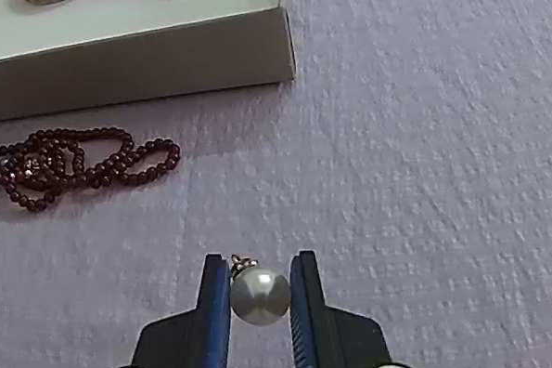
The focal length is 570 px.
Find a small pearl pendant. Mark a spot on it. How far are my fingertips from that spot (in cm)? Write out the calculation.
Where the fingertips would meet: pixel (264, 285), depth ≈ 12.9 cm
Small pearl pendant: pixel (259, 289), depth ≈ 12.0 cm
Forward = object depth − fingertip depth = 12.0 − 12.9 = -0.9 cm
Right of the fingertips ≈ -0.1 cm
Down from the fingertips ≈ -0.2 cm
Distance = √(forward² + right² + down²) = √((-0.9)² + (-0.1)² + (-0.2)²) = 0.9 cm
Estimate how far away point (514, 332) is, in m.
0.143
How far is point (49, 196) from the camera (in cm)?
20.4
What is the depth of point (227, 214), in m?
0.189
